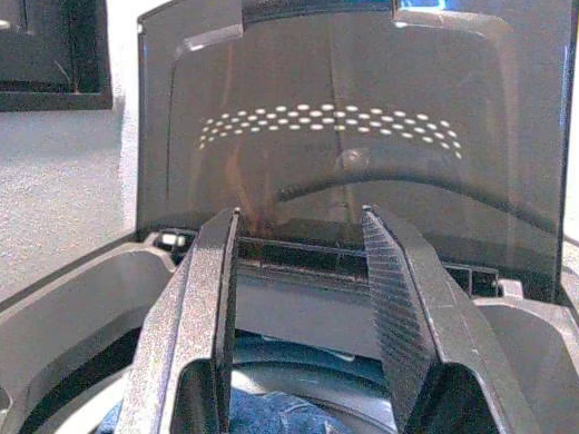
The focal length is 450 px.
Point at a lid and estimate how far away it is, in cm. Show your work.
Position in the image: (315, 89)
Endpoints: (140, 100), (566, 131)
Span in pixels = √((566 - 140)² + (131 - 100)²) = 427 px
Physical span ≈ 40.6 cm
Depth = focal length · physical span / span in pixels = 450 · 40.6 / 427 = 42.8 cm
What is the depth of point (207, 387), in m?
0.068
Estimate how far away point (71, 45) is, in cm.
63.8
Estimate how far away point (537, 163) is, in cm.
35.9
